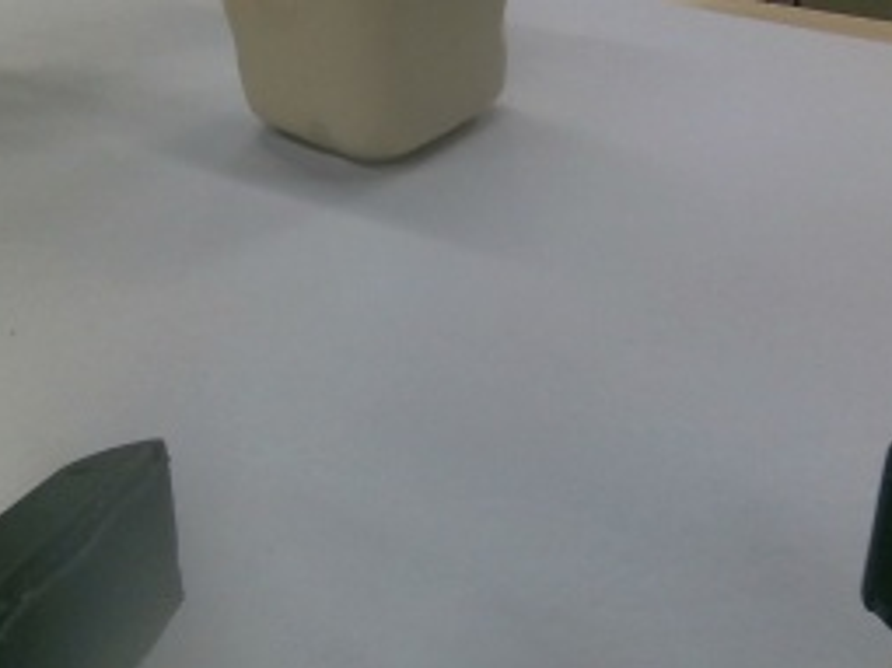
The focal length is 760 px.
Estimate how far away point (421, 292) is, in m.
0.213
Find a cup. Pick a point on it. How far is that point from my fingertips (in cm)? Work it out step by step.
Where the fingertips would meet: at (510, 463), depth ≈ 11.2 cm
Cup: at (372, 71), depth ≈ 23.8 cm
Ahead = object depth - fingertip depth = 23.8 - 11.2 = 12.6 cm
Right of the fingertips ≈ -3.3 cm
Down from the fingertips ≈ -11.6 cm
Distance = √(ahead² + right² + down²) = √(12.6² + (-3.3)² + (-11.6)²) = 17.4 cm
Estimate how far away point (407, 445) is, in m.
0.171
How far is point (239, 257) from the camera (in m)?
0.229
